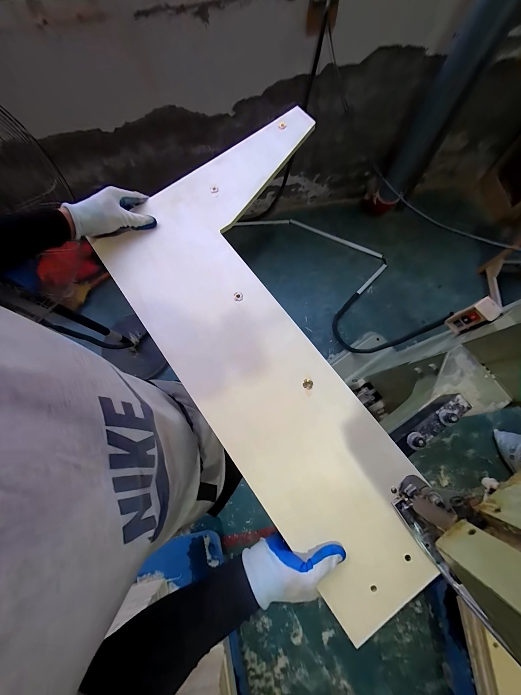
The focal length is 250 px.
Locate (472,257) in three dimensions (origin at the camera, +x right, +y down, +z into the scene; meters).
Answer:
(1.257, -0.535, 1.496)

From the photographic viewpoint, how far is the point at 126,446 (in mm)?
264

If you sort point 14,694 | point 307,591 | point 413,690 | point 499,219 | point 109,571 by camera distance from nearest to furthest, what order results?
point 14,694, point 109,571, point 307,591, point 413,690, point 499,219

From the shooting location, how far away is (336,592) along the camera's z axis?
359mm

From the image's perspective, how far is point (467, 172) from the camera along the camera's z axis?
1.465 m

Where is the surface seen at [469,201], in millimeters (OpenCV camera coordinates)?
(1272, -886, 1530)

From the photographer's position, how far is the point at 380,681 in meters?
1.096

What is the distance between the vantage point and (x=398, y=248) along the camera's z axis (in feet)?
5.431

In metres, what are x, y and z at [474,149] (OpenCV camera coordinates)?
(1.184, -1.095, 1.390)

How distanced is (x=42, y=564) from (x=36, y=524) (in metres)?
0.025

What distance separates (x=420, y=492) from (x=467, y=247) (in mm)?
1717

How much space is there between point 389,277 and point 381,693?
6.515 feet

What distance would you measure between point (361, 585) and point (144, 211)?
0.739 m

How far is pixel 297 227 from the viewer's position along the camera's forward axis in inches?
62.33

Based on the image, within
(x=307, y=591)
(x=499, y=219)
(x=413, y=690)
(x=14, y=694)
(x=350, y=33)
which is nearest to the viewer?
(x=14, y=694)

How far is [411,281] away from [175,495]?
178.1 centimetres

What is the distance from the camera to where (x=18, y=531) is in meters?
0.161

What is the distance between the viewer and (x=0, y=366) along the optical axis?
0.198m

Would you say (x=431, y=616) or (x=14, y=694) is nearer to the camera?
(x=14, y=694)

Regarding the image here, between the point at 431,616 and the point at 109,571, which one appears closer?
the point at 109,571

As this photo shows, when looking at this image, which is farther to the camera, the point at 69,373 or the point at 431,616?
the point at 431,616

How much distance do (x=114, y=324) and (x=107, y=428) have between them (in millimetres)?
1451

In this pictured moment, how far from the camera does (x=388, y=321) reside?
150.5 cm
